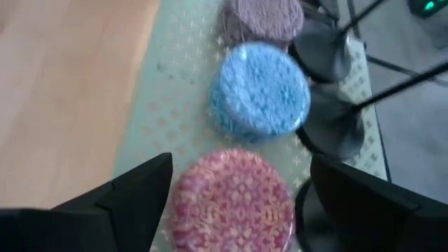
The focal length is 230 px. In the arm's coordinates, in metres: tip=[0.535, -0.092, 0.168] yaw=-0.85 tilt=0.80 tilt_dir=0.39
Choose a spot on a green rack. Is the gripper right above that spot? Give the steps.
Green rack: pixel (175, 105)
Where the gripper would land: (183, 195)
Offset right in the image: about -0.019 m
Offset up in the image: about 0.111 m
Image right, in the arm's axes = (cos(yaw), sin(yaw)) = (cos(-0.85), sin(-0.85)) = (0.660, -0.751)
Image up, in the arm's axes = (-sin(yaw), cos(yaw)) = (0.751, 0.660)
Move = offset right * image right + offset up * image up = -0.019 * (0.660, -0.751) + 0.111 * (0.751, 0.660) = (0.071, 0.088) m
Goal = tip + move = (0.535, -0.092) + (0.071, 0.088) = (0.606, -0.004) m
Distance to move = sqrt(0.071^2 + 0.088^2) = 0.113 m
Lined up (within 0.02 m)? 0.113 >= 0.02, so no
